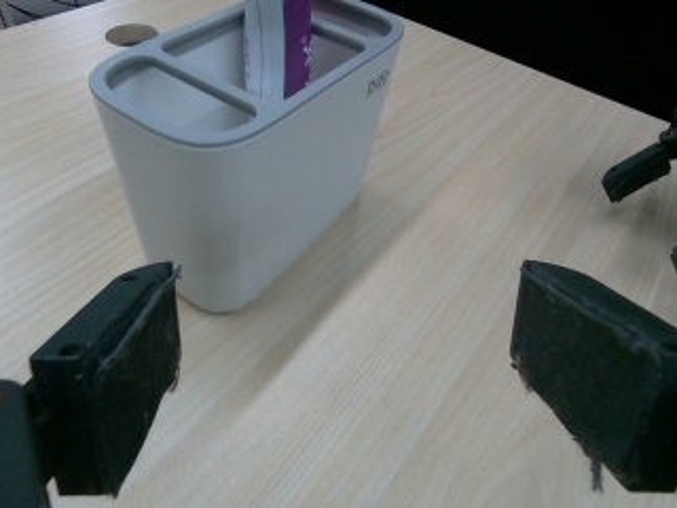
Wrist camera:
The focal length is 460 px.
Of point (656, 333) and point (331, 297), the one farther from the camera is point (331, 297).
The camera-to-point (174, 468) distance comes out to 183 millimeters.
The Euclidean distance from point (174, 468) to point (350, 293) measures 123 millimeters.
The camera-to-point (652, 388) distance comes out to 66 millimeters.
